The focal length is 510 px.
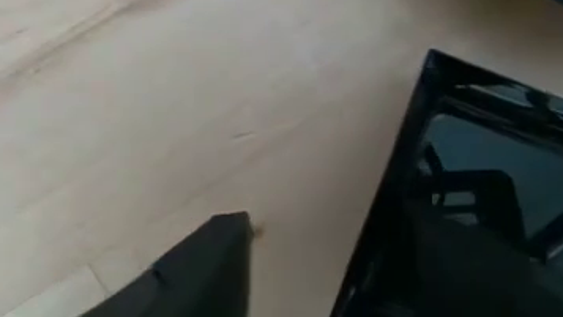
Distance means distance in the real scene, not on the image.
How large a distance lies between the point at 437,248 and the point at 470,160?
0.032 meters

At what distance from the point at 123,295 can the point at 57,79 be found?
65mm

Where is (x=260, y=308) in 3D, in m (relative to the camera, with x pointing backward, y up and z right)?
(-0.119, -0.034, -0.005)

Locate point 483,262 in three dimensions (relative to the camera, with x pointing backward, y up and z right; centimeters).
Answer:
(-7.6, -1.5, 2.9)

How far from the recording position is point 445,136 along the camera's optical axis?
11.0 centimetres

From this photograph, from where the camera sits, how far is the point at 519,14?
0.118 m

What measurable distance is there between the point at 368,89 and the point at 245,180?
3.5cm

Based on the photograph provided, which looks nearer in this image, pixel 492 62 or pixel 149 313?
pixel 149 313

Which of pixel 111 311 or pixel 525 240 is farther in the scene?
pixel 525 240

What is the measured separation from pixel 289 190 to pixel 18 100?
0.212ft

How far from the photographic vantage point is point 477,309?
7.3 cm

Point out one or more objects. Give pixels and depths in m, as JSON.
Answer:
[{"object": "small square plate", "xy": [552, 204], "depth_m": 0.110}]

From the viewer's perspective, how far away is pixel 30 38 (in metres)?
0.113

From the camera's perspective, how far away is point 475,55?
11.8 centimetres

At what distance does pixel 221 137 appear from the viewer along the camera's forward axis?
0.116 m

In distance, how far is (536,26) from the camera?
4.66 inches

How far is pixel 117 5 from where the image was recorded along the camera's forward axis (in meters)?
0.113

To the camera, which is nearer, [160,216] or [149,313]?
[149,313]
